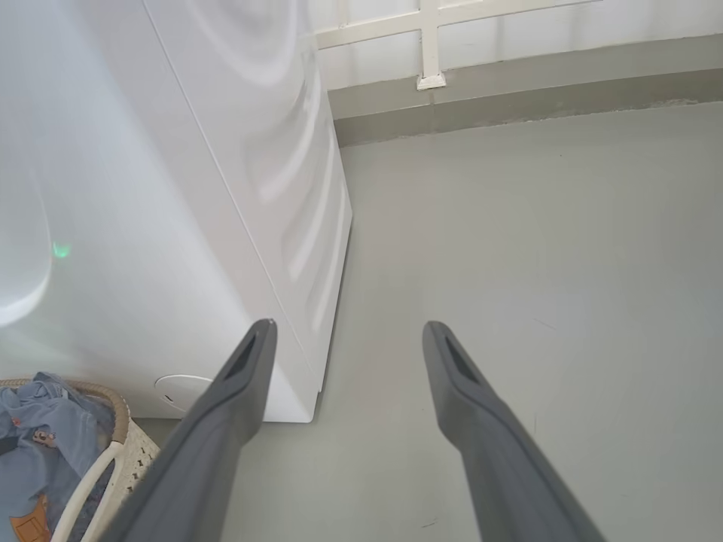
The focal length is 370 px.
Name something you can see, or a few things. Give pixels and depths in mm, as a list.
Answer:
- washing machine [157,188]: 199 mm

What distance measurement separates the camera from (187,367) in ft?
1.105

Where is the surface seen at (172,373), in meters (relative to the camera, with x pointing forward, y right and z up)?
(0.348, -0.183, -0.100)

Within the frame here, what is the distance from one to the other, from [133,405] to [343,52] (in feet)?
3.037

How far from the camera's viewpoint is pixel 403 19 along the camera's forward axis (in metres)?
0.840

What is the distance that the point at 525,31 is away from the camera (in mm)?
943

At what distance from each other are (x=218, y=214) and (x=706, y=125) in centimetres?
94.4

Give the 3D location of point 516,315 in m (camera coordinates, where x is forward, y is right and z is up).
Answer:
(0.490, 0.199, -0.057)

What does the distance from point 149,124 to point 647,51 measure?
1.150 m

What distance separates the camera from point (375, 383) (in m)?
0.450

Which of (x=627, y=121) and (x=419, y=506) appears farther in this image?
(x=627, y=121)

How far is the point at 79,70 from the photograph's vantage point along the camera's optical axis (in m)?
0.156

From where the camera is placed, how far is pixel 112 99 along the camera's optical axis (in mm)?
165

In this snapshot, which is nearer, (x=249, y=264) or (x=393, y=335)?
(x=249, y=264)

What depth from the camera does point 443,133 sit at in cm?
90.9

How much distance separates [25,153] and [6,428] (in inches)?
9.84

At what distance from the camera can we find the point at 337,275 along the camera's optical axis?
1.860 feet
